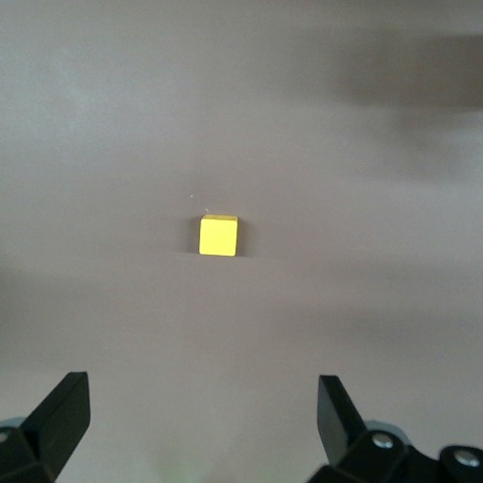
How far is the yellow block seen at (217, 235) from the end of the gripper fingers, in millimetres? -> About 375 mm
